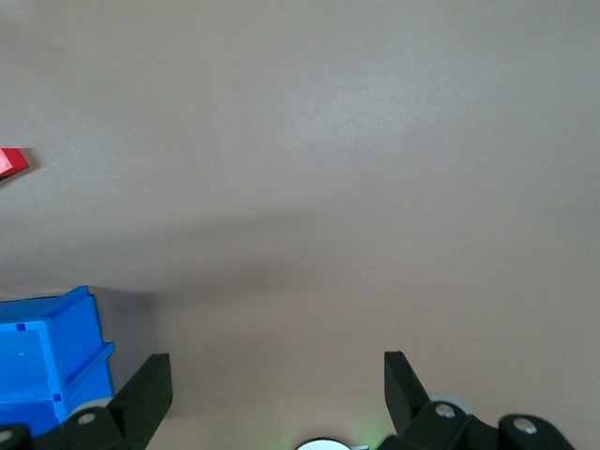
please estimate depth for the spot at (435, 98)
Answer in a sentence.
The distance from the camera to the spot at (435, 98) is 58.7 centimetres.
Compute the depth of the red cube at pixel (11, 162) in camera coordinates. Answer in a sentence.
The distance from the camera to the red cube at pixel (11, 162) is 58.5 centimetres.
Roughly how far is the spot at (356, 71) from the red cube at pixel (11, 162) in the actual scene? Answer in a sentence.
The 3D distance between the spot at (356, 71) and the red cube at pixel (11, 162) comes to 58.0 centimetres.
Say the depth of the spot at (532, 93). Answer in a sentence.
Seen from the camera, the spot at (532, 93) lies at a depth of 58.1 centimetres.
Looking at this photo, what's the depth of the spot at (412, 259)? Answer in a sentence.
Seen from the camera, the spot at (412, 259) lies at a depth of 63.7 centimetres.
Determine whether the spot at (356, 71) is positioned at a distance of less than 30 centimetres from the camera. Return a boolean.
false
